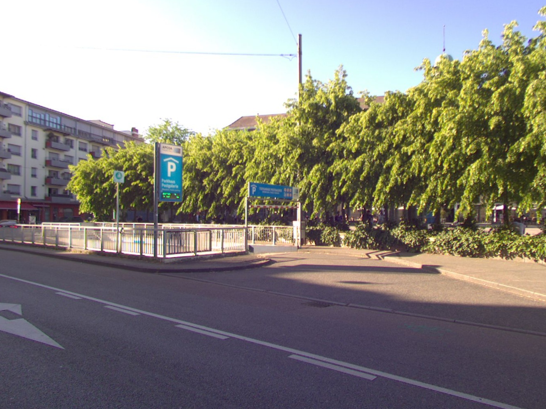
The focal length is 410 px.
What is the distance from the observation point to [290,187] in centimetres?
1880

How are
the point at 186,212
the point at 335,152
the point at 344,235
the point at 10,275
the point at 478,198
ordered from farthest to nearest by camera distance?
the point at 186,212 → the point at 344,235 → the point at 335,152 → the point at 478,198 → the point at 10,275

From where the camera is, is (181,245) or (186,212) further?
(186,212)

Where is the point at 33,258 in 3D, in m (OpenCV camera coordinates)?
(-9.74, 2.13, 16.31)

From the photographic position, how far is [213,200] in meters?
28.7

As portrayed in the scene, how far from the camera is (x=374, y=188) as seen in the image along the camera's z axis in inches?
686

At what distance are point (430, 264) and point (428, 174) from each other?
399cm

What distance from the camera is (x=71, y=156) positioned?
226 feet

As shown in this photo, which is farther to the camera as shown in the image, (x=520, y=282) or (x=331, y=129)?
(x=331, y=129)

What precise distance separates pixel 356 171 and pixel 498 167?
5.82m

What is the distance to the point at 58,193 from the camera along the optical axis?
66113mm

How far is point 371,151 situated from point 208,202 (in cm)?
1462

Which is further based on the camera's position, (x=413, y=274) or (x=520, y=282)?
(x=413, y=274)

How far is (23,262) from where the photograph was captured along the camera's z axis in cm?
1452

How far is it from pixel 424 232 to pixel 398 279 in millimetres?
6555

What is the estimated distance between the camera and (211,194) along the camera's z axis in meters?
28.4

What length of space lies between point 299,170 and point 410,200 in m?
6.22

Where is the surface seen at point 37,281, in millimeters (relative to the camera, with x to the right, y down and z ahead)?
(-5749, 1834, 9798)

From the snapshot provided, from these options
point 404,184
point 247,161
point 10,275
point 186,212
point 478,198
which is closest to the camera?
point 10,275

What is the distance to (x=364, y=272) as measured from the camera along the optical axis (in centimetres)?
1184

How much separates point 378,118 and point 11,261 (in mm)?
14927

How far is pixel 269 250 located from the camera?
67.1ft

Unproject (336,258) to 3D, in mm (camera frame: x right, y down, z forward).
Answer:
(2481, 2051, 16042)
